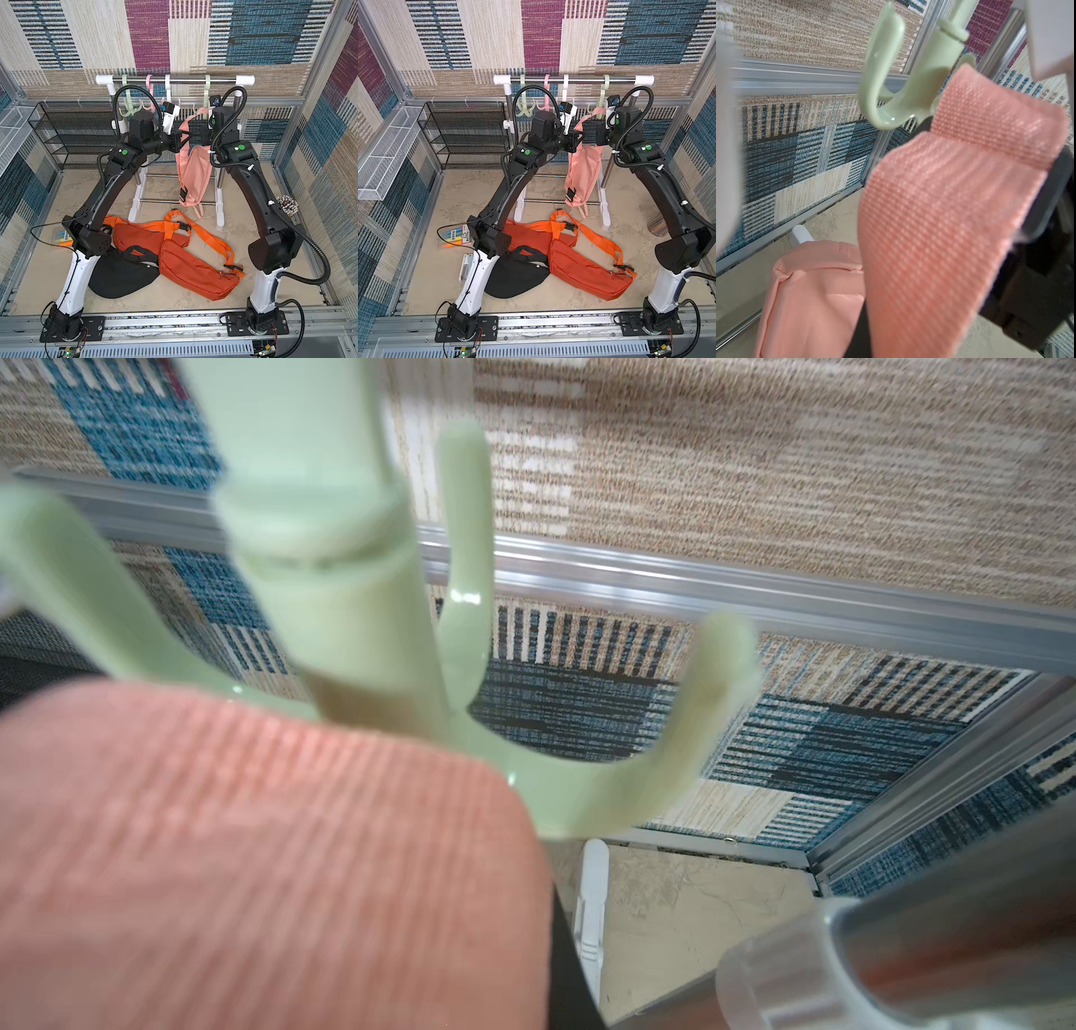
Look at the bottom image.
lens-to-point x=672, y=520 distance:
0.277m.
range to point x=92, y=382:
0.250m.
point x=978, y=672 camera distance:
0.336m.
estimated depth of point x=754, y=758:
0.447m.
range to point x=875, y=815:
0.463m.
